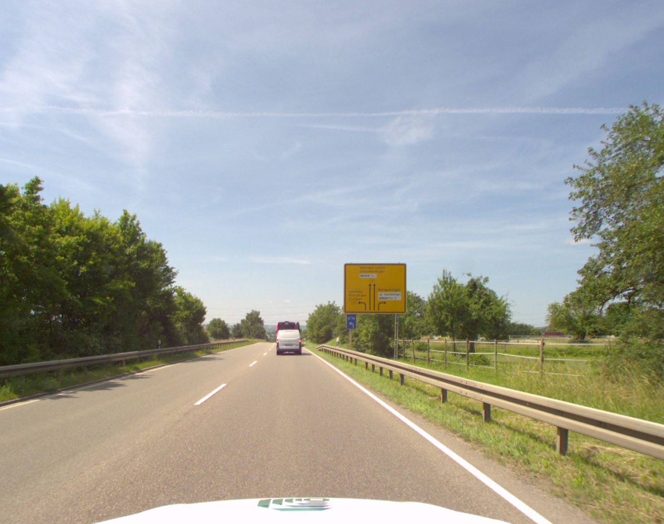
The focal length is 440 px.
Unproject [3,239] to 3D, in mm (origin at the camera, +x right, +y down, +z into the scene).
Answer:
(-10684, -744, 13645)

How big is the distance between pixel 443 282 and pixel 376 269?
5.89 m

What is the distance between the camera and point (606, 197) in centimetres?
874

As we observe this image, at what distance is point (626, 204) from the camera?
35.4 feet

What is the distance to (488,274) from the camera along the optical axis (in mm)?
31176

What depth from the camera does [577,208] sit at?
966 cm

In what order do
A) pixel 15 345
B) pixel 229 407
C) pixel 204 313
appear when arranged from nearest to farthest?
pixel 229 407 → pixel 15 345 → pixel 204 313

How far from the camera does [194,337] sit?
4255cm

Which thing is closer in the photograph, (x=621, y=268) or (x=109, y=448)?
(x=109, y=448)

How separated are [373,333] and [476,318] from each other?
310 inches

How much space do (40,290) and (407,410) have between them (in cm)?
1637

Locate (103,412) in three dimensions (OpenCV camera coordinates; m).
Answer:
(-4.59, 2.96, 8.13)

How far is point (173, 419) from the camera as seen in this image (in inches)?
293

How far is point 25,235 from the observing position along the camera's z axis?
1462 cm

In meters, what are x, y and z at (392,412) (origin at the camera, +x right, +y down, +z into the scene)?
(1.14, 2.84, 8.27)

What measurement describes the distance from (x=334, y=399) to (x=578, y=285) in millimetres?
12749

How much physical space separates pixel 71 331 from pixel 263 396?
19.2m

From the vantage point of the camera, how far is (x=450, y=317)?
3019 cm

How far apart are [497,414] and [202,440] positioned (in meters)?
5.32

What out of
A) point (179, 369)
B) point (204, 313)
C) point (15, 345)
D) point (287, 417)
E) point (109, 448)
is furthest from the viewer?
point (204, 313)

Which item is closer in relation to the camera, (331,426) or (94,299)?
(331,426)

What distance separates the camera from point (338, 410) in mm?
8549

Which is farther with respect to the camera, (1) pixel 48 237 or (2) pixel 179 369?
(2) pixel 179 369
